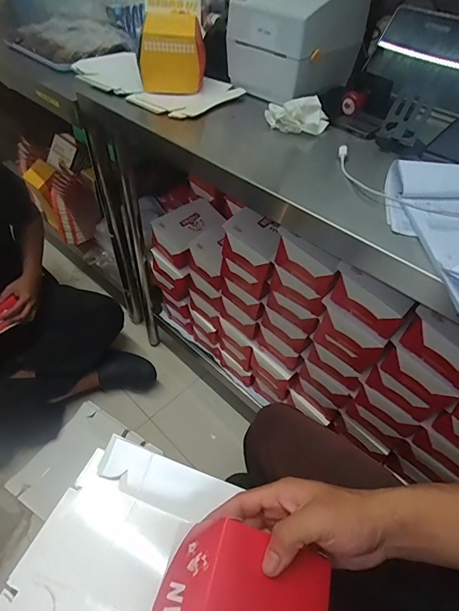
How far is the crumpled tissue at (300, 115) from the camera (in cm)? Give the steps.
Edges: (267, 123), (324, 112)
Actual size ≈ 9.9 cm
Size in the image = √((324 - 267)² + (123 - 112)²) = 58 px
Focal length ≈ 380 px
Depth = focal length · actual size / size in the image = 380 · 9.9 / 58 = 64.9 cm
